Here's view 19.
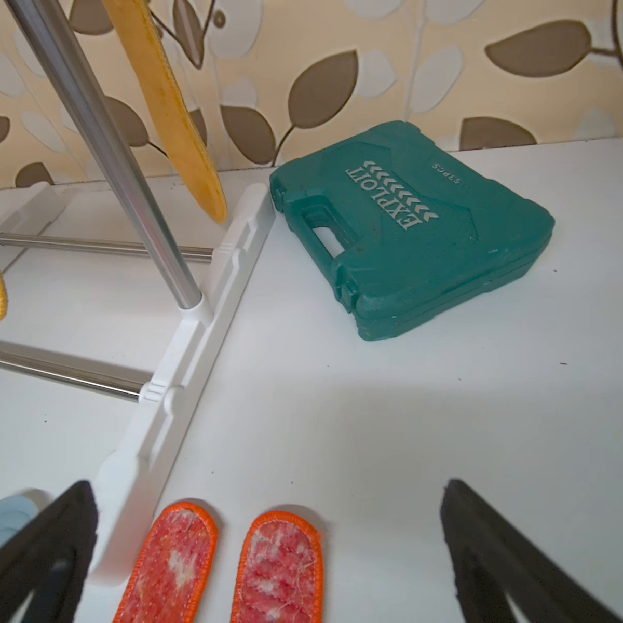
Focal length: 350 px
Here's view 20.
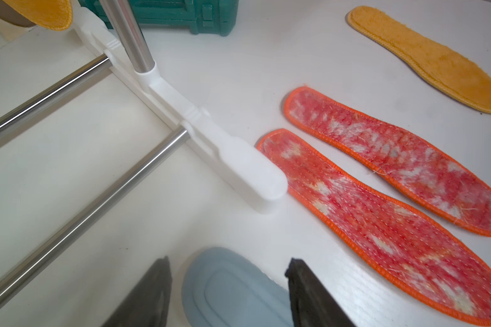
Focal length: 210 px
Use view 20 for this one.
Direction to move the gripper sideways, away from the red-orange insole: left.
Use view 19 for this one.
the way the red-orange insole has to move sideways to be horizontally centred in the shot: right.
